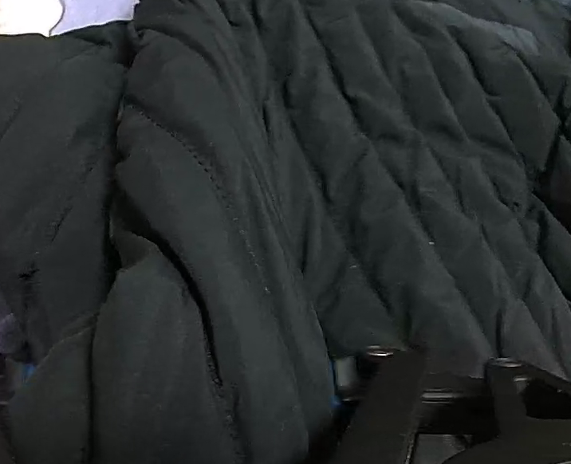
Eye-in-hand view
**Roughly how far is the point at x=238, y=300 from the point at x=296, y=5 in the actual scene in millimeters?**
116 millimeters

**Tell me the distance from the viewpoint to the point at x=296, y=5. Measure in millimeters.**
190 millimeters

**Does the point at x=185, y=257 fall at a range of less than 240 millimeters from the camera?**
Yep

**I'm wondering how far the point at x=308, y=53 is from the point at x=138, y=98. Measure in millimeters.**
75 millimeters

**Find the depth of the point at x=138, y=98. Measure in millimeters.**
136 millimeters

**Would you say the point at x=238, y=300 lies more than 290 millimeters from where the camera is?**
Nope

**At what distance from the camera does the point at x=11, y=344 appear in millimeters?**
174 millimeters

